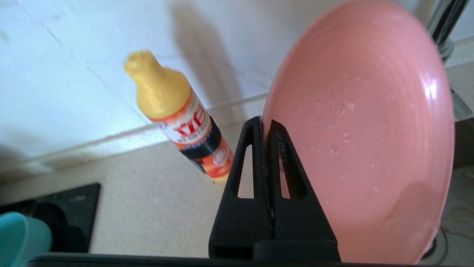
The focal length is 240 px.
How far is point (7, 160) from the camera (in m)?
0.466
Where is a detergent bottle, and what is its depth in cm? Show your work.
Location: (177, 115)
Opposite edges: (162, 132), (198, 98)
Apparent span = √((198 − 162)² + (132 − 98)²) = 50 px
Physical span ≈ 5.1 cm
Distance = focal length × physical span ÷ apparent span = 240 × 5.1 ÷ 50 = 24.5 cm
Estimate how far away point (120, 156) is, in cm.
47.6
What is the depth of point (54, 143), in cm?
44.0
